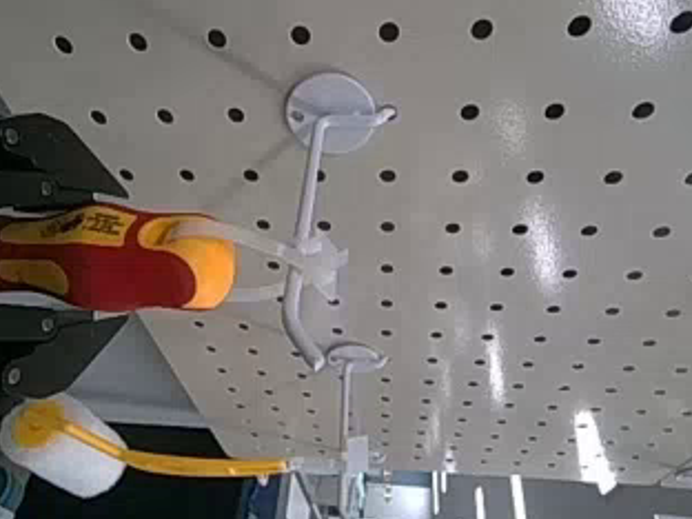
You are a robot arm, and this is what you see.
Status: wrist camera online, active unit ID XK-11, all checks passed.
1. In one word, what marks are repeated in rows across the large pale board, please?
Holes
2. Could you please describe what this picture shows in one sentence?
A black gripper holds a red and yellow object by a white hook on a pale perforated board, with a white roller-like item with a yellow handle hanging below.
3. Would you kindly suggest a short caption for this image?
Gripper at a pegboard hook
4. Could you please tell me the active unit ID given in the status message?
XK-11
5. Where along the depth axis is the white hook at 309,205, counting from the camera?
14.6cm.
